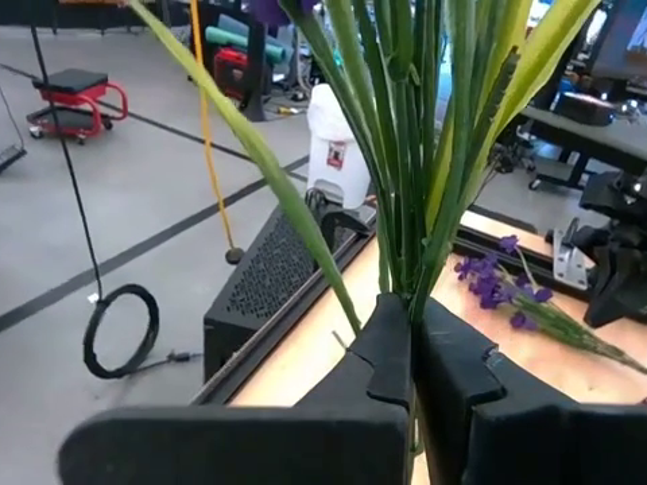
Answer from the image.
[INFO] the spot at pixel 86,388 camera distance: 53.4 in
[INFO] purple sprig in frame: true
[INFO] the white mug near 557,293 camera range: not in view
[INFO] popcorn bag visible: false
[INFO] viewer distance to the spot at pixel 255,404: 16.1 in
